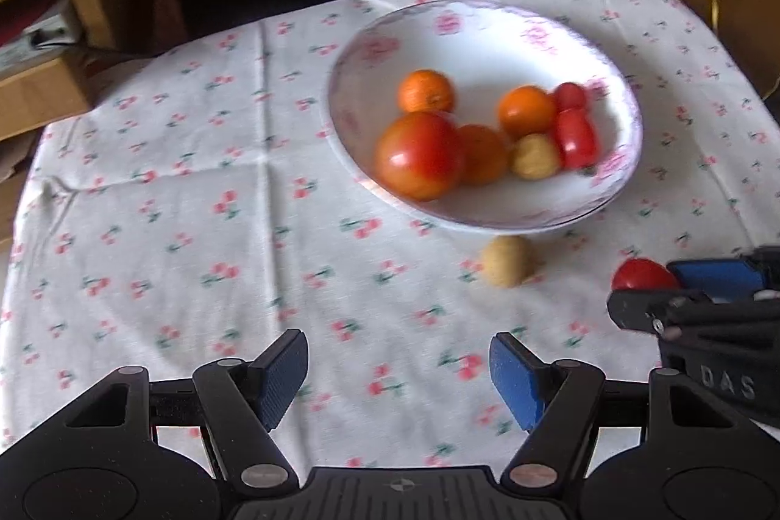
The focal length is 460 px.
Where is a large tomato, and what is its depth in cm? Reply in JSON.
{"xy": [421, 150], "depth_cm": 20.1}
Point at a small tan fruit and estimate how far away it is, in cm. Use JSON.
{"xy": [509, 260], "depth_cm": 20.7}
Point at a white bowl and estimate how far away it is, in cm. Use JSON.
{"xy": [492, 48], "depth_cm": 29.3}
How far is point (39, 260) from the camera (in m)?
0.221
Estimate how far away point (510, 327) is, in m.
0.216
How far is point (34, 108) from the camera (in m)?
0.265
